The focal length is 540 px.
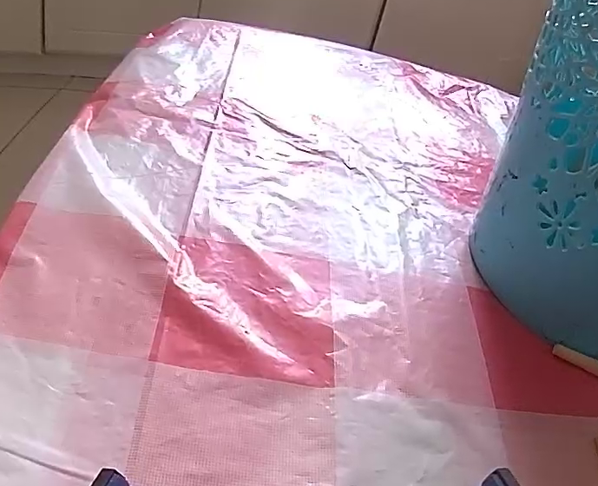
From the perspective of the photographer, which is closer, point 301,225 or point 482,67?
point 301,225

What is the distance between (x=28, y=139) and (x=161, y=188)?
36.56 inches

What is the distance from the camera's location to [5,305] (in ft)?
0.484

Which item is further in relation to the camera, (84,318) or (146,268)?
(146,268)

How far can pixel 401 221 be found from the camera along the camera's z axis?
224 millimetres

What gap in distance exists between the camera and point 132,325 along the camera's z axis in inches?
6.05

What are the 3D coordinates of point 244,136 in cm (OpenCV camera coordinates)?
(-2.5, -5.0, 24.6)

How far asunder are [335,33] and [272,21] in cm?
13.4

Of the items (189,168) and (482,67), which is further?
(482,67)

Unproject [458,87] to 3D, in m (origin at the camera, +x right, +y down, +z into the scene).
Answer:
(0.113, -0.115, 0.364)

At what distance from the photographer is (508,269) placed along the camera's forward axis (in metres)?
0.193

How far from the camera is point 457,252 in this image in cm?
21.8

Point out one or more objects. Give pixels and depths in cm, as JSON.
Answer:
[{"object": "tablecloth", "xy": [270, 397], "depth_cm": 14.5}]

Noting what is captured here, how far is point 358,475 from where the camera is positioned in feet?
0.432

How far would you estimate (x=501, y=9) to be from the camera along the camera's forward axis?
0.985 m

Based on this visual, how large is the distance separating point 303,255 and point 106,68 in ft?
3.774

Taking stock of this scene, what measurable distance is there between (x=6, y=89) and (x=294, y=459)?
4.163 feet

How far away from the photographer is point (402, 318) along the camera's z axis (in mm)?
181
